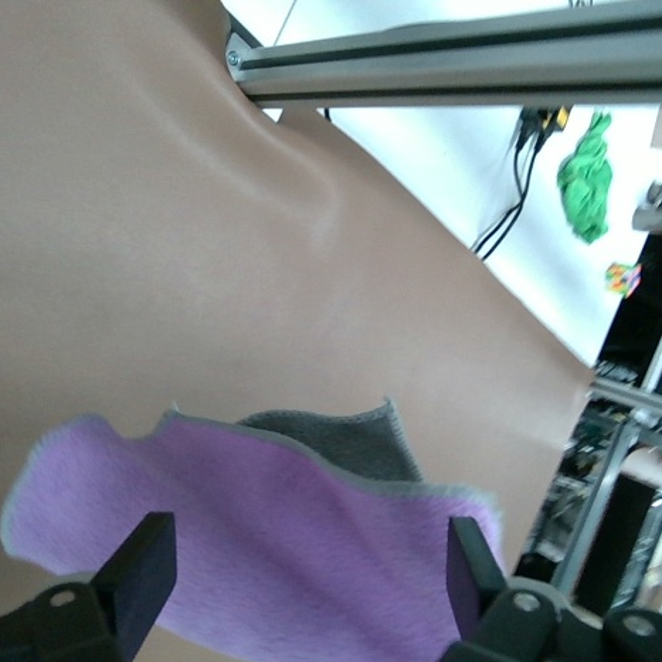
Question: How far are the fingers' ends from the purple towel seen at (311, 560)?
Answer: About 0.023 meters

